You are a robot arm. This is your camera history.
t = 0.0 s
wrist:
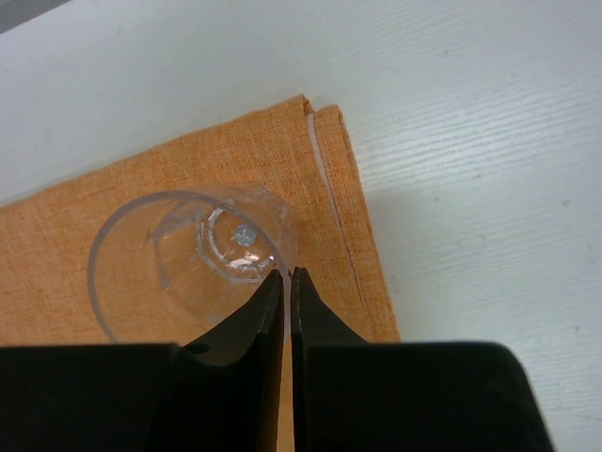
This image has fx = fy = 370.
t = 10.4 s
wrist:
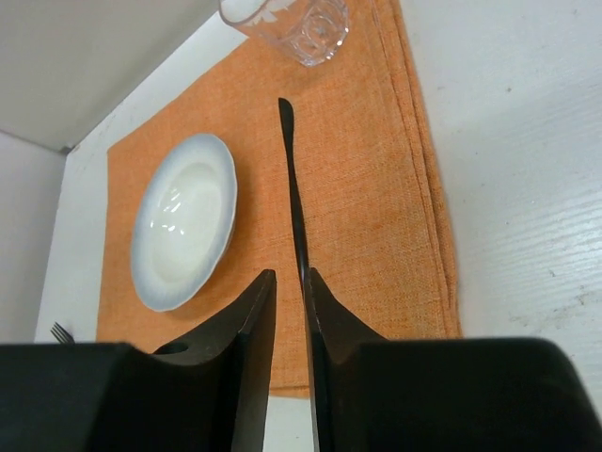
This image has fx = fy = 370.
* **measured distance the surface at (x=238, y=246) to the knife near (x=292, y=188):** 78 millimeters
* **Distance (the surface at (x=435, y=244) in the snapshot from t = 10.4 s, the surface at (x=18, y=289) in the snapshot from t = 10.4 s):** 823 millimeters
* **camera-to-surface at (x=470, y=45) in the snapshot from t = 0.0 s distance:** 207 millimeters
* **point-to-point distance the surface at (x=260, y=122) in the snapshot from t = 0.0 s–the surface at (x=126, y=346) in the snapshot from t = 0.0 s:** 199 millimeters
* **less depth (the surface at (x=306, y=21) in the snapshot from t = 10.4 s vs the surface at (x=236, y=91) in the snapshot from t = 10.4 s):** the surface at (x=306, y=21) in the snapshot from t = 10.4 s
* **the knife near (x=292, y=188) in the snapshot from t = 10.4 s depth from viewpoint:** 320 millimeters
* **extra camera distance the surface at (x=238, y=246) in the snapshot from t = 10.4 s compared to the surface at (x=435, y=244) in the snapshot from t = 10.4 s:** 126 millimeters
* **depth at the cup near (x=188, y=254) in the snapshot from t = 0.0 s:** 232 millimeters
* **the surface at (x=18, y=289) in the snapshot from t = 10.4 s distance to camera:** 725 millimeters
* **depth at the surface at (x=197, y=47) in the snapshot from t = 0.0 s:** 237 millimeters
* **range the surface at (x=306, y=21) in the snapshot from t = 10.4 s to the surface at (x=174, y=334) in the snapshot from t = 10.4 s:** 317 millimeters
